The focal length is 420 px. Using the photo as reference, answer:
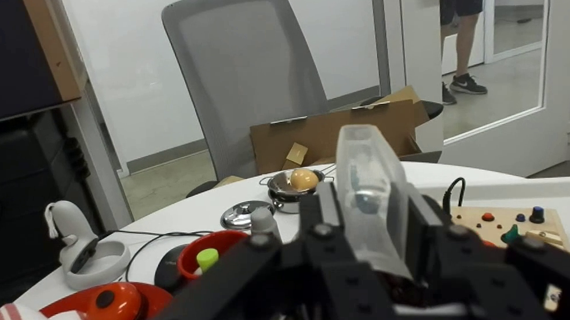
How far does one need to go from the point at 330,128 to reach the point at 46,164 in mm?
692

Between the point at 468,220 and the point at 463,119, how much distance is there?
2.043 meters

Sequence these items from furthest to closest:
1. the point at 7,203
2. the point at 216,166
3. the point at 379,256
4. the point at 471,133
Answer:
the point at 471,133, the point at 216,166, the point at 7,203, the point at 379,256

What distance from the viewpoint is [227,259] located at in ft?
0.370

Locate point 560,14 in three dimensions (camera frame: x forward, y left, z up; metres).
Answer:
(2.219, -1.427, 0.757)

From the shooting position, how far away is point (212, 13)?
1.188 m

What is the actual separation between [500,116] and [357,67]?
1.152 m

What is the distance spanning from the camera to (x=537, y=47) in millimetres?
2323

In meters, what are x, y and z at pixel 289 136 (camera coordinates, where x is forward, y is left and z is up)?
(1.226, -0.014, 0.067)

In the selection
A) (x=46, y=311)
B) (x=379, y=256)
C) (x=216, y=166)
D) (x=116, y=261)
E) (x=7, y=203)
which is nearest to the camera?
(x=379, y=256)

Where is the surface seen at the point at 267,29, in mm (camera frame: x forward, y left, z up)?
(1267, 53, 389)

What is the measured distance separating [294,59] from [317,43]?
1.756 feet

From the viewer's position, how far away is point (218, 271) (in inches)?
4.25

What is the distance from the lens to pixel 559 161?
99.64 inches

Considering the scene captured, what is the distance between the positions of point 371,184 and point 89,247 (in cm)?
59.4

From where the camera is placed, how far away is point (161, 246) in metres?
0.715

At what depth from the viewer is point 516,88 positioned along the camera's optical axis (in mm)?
2410

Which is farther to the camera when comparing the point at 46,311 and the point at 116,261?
the point at 116,261

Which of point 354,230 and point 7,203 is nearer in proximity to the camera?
point 354,230

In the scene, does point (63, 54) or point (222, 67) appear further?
point (222, 67)

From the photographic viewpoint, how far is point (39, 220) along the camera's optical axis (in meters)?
0.823

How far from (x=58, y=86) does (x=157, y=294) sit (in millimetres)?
432

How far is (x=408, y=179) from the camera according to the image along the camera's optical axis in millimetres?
753
